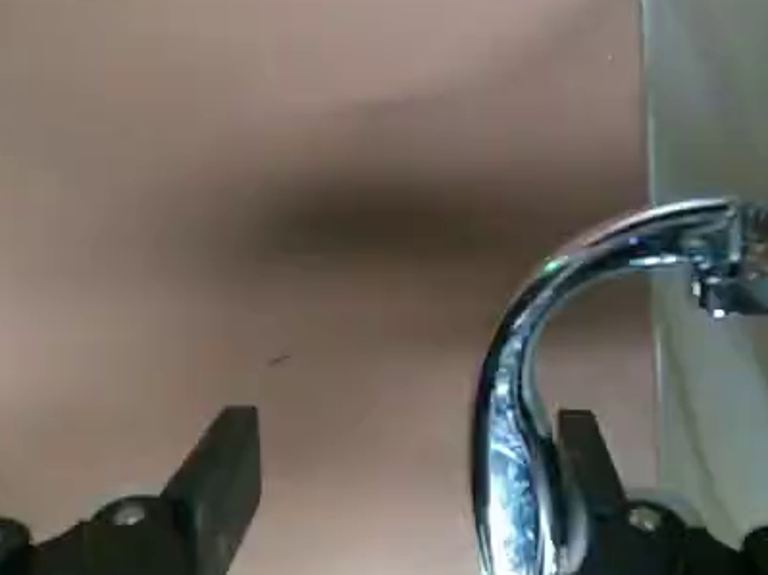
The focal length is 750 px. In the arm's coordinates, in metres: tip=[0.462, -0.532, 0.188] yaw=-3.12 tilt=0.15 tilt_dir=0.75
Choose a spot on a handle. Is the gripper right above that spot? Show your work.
Handle: at (511, 441)
Where the gripper would land: (482, 217)
Offset right in the picture ≈ 0.021 m
Offset up in the picture ≈ 0.014 m, ignoring height (the point only appears below the landing spot because of the viewpoint)
Picture right, in the arm's axes = (cos(yaw), sin(yaw)) = (cos(-3.12), sin(-3.12)) = (-1.000, -0.022)
Picture up, in the arm's axes = (-sin(yaw), cos(yaw)) = (0.022, -1.000)
Move = offset right × picture right + offset up × picture up = 0.021 × (-1.000, -0.022) + 0.014 × (0.022, -1.000) = (-0.021, -0.014) m
Target = tip + move = (0.462, -0.532) + (-0.021, -0.014) = (0.441, -0.546) m
Distance to move = √((-0.021)² + (-0.014)²) = 0.025 m
Lined up (within 0.02 m)? 0.025 ≥ 0.02, so no
